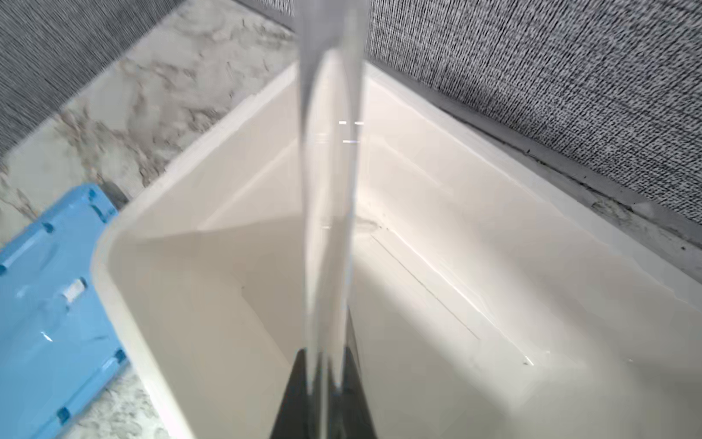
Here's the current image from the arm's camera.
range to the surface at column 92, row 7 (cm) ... 45.4
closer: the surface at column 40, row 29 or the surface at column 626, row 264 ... surface at column 626, row 264
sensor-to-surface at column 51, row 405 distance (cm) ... 29.3
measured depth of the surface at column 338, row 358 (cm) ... 8.8
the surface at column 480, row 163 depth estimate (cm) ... 19.9
